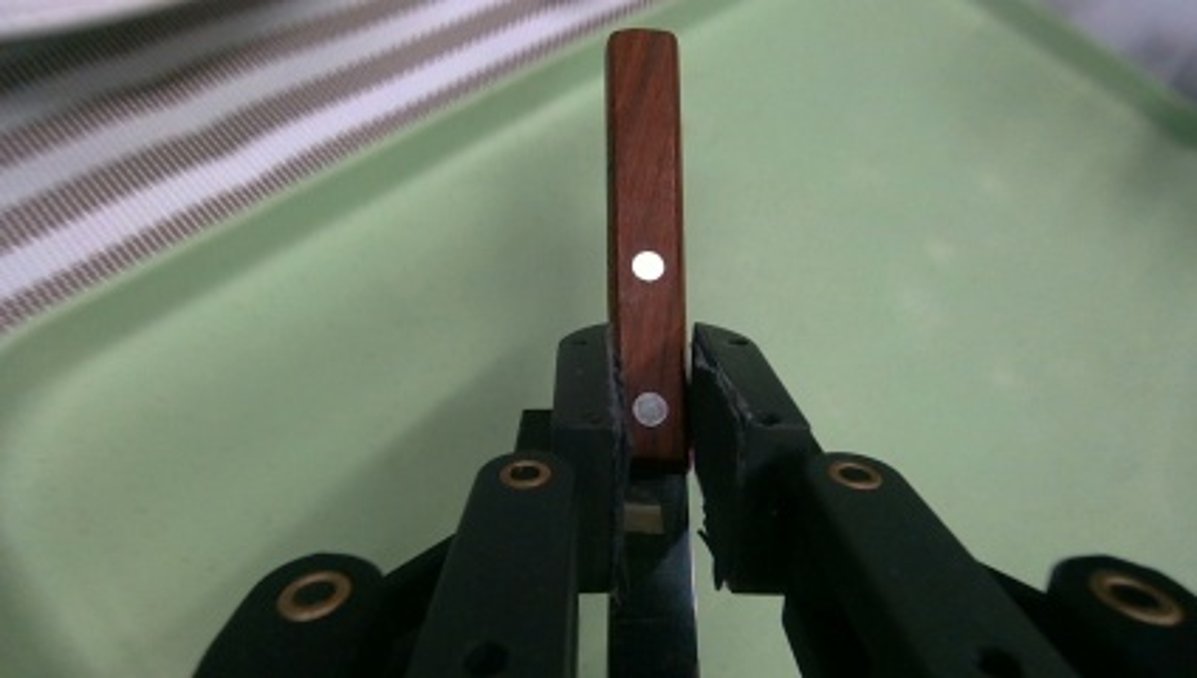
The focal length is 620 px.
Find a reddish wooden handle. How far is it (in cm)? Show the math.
Position in the image: (645, 272)
Edge pixels: (610, 252), (681, 250)
Size in the image = √((681 − 610)² + (252 − 250)²) = 71 px
True size ≈ 1.1 cm
Distance from the camera = focal length × true size / size in the image = 620 × 1.1 / 71 = 9.6 cm
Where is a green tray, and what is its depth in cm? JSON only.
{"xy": [263, 402], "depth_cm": 13.2}
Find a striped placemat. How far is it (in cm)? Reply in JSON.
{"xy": [182, 108], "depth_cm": 16.3}
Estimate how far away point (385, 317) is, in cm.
14.6
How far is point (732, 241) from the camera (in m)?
0.179
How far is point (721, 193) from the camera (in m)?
0.187
